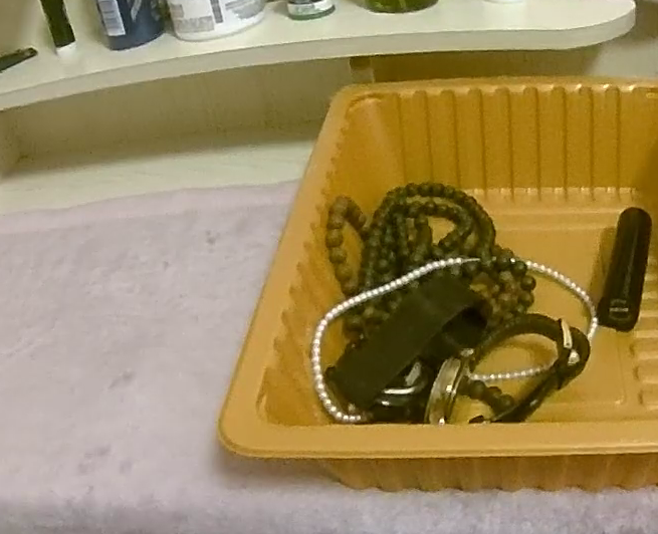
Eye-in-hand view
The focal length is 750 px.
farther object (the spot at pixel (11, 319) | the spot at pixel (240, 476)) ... spot at pixel (11, 319)
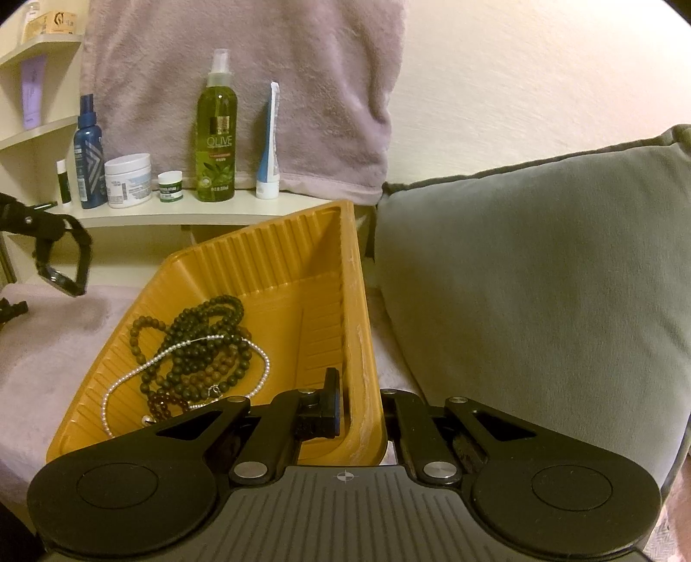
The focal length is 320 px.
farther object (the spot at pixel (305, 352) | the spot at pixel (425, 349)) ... spot at pixel (425, 349)
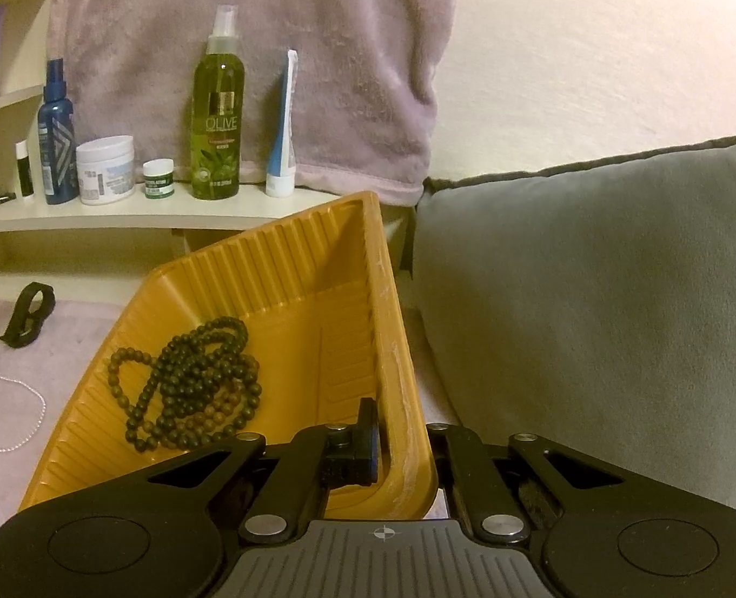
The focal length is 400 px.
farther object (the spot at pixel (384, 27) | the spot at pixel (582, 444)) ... spot at pixel (384, 27)
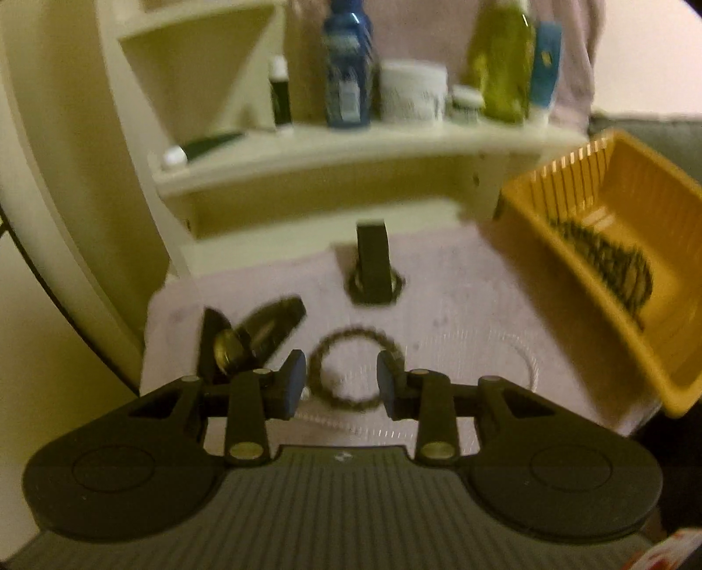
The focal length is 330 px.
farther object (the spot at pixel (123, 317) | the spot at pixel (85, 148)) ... spot at pixel (123, 317)
